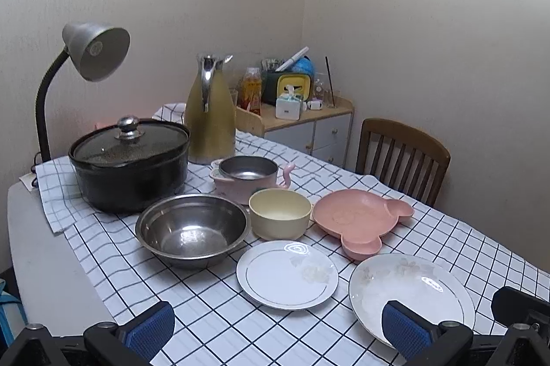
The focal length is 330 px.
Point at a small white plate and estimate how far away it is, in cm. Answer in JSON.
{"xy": [287, 273], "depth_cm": 50.2}
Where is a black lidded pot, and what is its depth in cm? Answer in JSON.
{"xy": [130, 165], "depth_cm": 52.6}
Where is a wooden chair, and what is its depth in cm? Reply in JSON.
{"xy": [402, 158], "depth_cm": 131.9}
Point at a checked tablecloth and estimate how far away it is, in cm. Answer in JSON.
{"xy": [239, 341], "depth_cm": 39.4}
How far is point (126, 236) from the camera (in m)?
0.548
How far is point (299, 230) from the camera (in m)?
0.561
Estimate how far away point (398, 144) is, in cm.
131.4
